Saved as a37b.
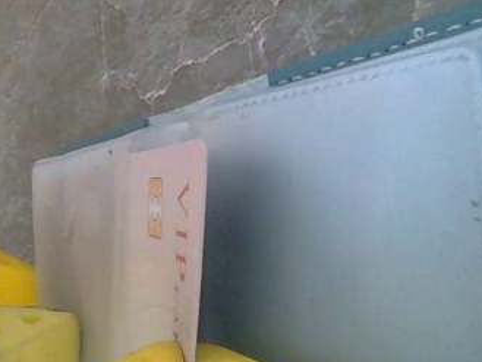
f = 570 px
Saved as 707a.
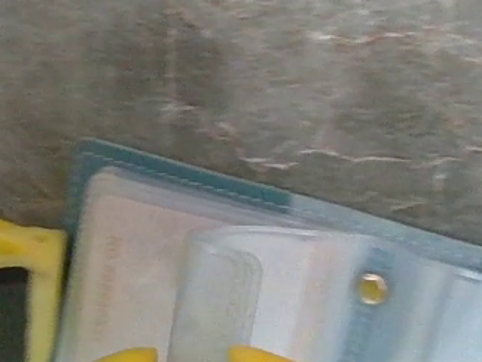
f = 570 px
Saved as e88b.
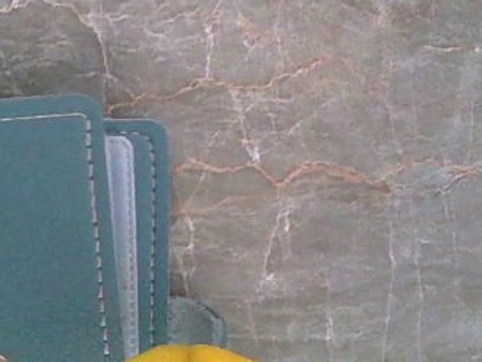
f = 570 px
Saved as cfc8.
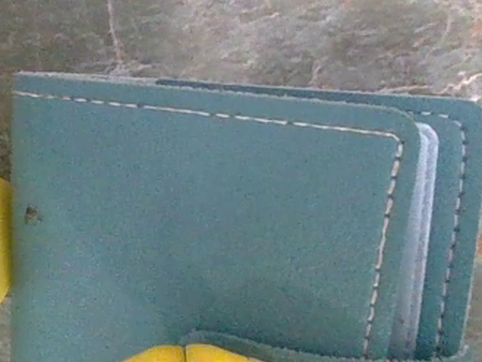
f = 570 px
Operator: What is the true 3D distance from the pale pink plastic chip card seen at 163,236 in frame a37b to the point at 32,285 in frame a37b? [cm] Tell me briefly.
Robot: 7.7 centimetres
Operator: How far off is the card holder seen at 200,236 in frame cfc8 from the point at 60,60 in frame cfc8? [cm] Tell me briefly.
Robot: Best guess: 4.5 centimetres.
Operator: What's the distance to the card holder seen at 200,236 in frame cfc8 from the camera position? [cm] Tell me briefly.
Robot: I'd estimate 9.1 centimetres.
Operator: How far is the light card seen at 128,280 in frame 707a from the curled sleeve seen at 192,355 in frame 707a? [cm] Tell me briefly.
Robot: Estimated: 2.5 centimetres.
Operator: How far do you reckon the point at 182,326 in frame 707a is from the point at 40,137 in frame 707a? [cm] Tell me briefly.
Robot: It comes to 6.3 centimetres.
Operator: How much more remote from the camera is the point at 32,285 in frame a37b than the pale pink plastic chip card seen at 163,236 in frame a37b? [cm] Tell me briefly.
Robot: Roughly 5.8 centimetres.
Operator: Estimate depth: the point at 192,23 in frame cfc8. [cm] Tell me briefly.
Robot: Close to 10.2 centimetres.
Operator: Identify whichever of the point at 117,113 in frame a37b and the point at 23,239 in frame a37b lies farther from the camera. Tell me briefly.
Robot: The point at 23,239 in frame a37b is more distant.
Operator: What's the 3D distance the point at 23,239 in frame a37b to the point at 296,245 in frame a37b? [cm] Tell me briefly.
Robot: About 13.7 centimetres, straight-line.
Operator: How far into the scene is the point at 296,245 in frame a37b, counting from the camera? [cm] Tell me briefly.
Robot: About 9.3 centimetres.
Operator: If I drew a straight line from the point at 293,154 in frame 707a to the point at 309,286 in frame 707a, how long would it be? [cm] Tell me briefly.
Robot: approx 3.1 centimetres
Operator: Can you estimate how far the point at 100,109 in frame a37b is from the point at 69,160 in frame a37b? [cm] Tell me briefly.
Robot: roughly 1.7 centimetres
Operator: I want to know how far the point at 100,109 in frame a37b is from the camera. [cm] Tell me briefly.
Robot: Close to 16.0 centimetres.
